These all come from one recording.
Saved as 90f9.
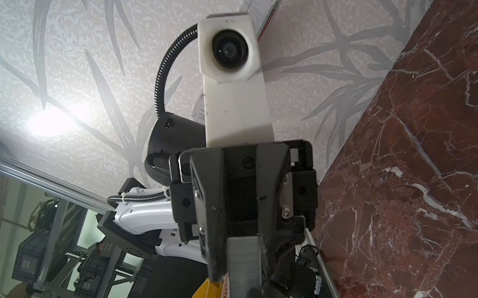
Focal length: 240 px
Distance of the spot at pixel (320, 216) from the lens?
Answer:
0.605 m
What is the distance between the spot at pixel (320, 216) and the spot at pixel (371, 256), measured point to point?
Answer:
0.203 m
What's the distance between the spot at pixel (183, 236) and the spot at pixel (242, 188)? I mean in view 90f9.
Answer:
0.055 m
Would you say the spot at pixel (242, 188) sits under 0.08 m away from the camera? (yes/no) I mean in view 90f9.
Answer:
no
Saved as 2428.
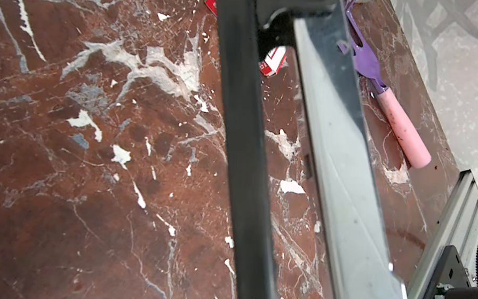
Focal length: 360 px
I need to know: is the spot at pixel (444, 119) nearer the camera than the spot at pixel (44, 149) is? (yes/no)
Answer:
no
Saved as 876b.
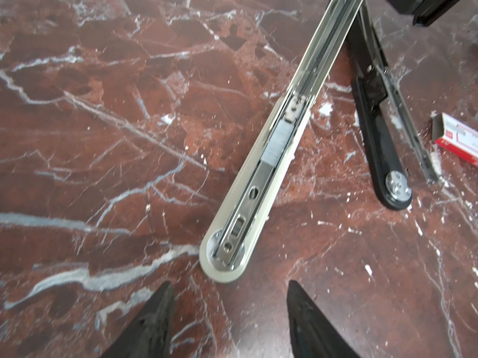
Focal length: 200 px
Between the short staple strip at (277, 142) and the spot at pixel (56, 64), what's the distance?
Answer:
0.214 m
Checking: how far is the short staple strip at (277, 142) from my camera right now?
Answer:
0.165 m
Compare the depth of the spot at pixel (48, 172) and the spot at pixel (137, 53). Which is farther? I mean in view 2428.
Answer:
the spot at pixel (137, 53)
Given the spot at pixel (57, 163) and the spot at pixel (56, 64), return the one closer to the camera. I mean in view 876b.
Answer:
the spot at pixel (57, 163)
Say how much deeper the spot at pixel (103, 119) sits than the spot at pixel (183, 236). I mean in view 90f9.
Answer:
0.563 m
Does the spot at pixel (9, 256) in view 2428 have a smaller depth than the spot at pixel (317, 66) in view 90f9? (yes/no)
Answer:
yes
